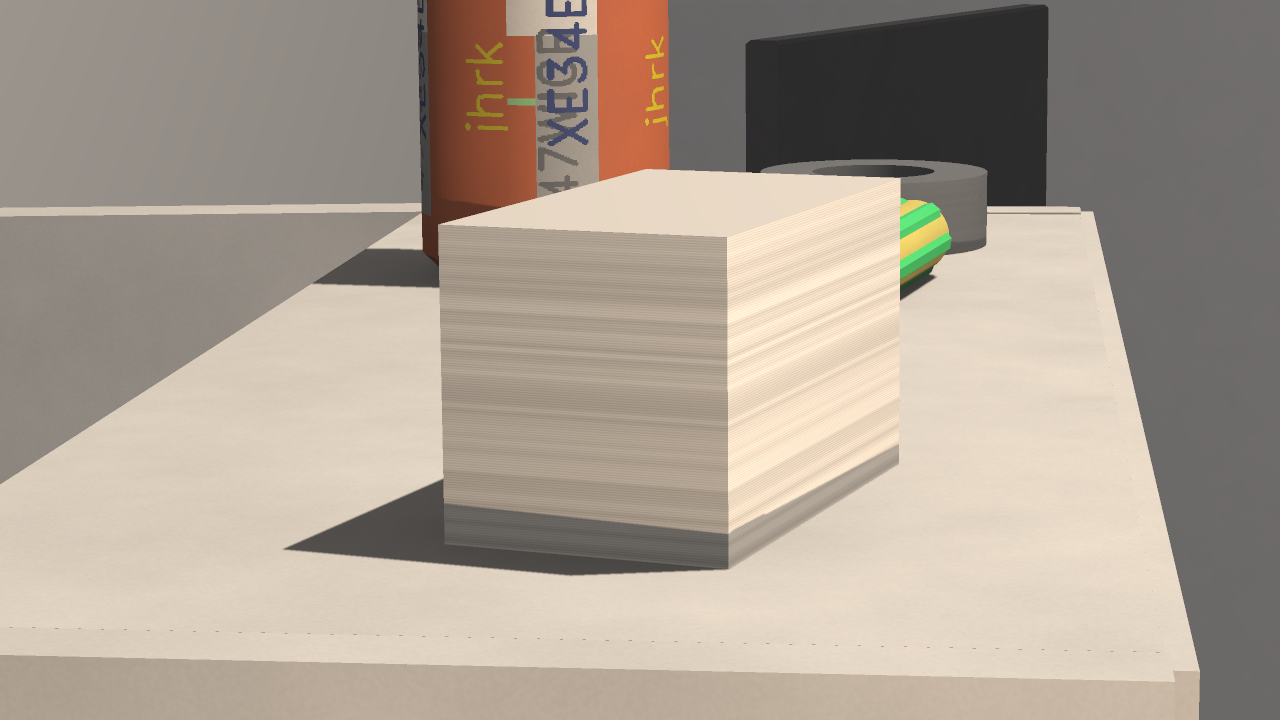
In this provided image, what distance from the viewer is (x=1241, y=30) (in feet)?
11.98

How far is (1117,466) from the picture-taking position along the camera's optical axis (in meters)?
0.52

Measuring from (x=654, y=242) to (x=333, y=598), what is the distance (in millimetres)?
69

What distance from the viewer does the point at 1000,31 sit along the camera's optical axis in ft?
11.64

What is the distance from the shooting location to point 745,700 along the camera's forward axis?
0.39m

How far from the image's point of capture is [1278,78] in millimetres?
3636

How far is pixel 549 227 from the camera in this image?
17.69 inches

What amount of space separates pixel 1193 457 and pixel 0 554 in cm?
340.2

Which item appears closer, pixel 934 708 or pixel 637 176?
pixel 934 708

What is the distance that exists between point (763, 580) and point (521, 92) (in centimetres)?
29.6

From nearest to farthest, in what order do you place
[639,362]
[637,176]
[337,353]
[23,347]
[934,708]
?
[934,708]
[639,362]
[637,176]
[337,353]
[23,347]

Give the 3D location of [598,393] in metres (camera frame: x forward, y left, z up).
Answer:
(0.448, 0.006, -0.005)

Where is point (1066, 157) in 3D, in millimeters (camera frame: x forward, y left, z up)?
(3801, -533, 253)

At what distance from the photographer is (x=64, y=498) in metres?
0.50

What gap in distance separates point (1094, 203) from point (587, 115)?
3129mm

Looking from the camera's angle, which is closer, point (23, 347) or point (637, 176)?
point (637, 176)

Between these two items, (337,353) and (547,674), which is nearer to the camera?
(547,674)

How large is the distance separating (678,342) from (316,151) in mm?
3462

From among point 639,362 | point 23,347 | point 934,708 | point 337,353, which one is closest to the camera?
point 934,708

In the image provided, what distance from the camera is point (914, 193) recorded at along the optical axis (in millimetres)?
770

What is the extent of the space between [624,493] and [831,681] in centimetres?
7.1

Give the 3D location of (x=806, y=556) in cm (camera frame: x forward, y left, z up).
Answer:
(45.2, -2.5, -2.9)

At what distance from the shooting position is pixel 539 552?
1.497ft
